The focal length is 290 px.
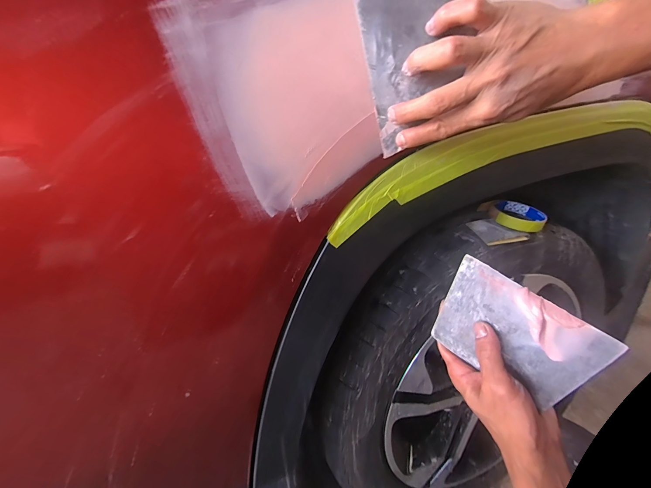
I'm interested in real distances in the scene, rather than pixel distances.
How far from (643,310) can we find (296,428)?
1.66 m

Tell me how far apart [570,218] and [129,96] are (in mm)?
896

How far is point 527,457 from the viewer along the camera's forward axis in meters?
0.25

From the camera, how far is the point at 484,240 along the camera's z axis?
45.3 cm

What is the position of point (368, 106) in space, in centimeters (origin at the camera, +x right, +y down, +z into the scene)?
(4.2, -13.3, 28.5)

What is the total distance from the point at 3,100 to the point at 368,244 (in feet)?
1.40

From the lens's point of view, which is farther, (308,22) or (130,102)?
(308,22)

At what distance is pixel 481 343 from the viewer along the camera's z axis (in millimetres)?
288

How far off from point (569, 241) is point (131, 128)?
0.66 metres

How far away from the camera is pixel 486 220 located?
0.49 m

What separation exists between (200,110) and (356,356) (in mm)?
382

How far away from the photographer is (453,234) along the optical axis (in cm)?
47.8

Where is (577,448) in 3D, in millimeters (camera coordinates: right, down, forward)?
(443, 360, 519)

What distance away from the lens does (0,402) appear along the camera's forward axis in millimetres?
501

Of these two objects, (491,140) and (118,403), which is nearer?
(491,140)

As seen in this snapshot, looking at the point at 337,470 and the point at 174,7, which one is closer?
the point at 174,7

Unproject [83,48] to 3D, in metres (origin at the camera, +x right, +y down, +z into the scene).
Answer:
(-0.173, -0.140, 0.211)

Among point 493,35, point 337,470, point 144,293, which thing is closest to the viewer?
point 493,35

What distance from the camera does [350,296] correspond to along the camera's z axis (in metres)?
0.46

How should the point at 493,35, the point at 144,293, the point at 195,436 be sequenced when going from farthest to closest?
the point at 144,293 > the point at 195,436 > the point at 493,35

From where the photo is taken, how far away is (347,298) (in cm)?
45.6

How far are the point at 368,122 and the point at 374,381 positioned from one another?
36.4 centimetres

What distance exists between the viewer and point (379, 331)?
440 mm
